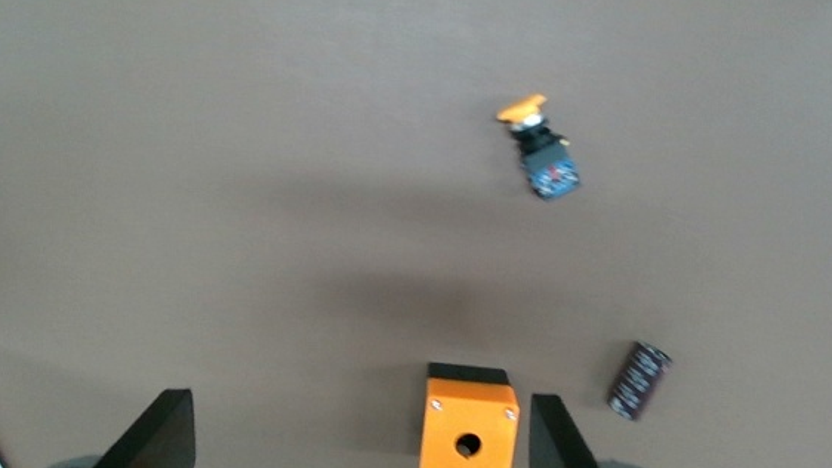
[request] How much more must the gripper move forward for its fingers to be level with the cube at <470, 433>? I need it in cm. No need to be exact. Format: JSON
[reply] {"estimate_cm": 28}
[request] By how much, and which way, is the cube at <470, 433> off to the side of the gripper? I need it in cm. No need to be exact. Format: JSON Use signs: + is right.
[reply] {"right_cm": 7}
